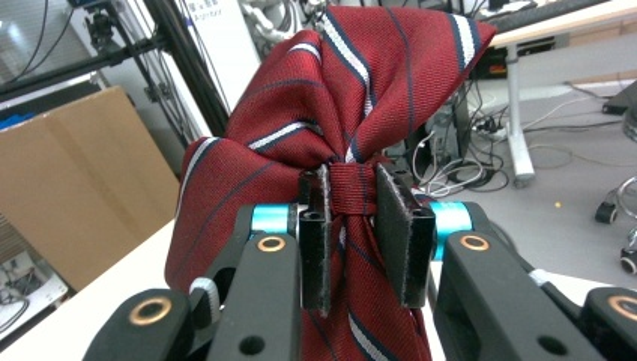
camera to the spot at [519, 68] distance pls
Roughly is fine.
1.5 m

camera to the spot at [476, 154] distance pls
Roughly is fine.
1.7 m

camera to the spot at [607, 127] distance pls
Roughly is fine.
1.5 m

